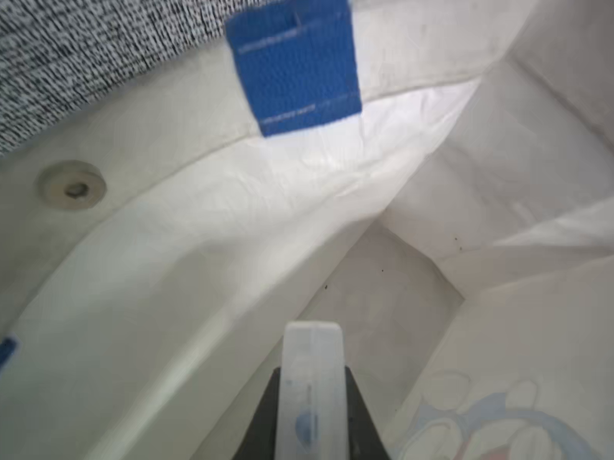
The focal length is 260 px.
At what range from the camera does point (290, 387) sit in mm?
77

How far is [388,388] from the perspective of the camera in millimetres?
237

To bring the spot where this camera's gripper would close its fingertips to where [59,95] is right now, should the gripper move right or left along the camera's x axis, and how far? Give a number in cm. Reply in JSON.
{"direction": "left", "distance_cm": 15.7}

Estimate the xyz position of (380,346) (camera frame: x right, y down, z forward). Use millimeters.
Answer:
(71, 105, 247)

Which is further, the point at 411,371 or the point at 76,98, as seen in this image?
the point at 411,371

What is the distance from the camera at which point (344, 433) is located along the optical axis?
6.8cm

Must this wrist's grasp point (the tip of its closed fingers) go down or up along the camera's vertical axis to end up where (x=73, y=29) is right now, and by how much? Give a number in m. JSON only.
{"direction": "up", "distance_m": 0.159}

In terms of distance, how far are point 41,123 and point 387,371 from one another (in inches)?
12.70

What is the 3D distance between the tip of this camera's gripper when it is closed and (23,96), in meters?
0.22

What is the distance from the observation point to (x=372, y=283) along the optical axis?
0.26m

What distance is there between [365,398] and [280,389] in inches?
7.60

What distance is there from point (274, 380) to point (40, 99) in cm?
21.3

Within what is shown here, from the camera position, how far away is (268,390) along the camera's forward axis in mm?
79

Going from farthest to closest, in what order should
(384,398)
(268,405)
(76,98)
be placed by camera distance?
(384,398), (76,98), (268,405)

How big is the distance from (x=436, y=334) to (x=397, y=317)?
3.9cm

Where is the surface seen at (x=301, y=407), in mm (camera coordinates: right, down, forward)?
(-1, 48, 74)

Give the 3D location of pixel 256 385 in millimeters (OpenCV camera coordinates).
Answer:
(-46, 135, 236)

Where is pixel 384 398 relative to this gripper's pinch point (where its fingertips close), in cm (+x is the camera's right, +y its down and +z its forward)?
(7.1, 9.2, 13.9)

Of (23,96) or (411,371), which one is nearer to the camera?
(23,96)

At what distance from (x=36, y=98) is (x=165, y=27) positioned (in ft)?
0.29

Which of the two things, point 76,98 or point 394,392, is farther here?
point 394,392

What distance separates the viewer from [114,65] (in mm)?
167

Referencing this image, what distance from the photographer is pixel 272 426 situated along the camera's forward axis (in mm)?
66

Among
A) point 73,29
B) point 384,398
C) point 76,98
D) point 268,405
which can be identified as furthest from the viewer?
point 384,398

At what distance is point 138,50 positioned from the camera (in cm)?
16.7

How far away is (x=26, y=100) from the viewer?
0.16 m
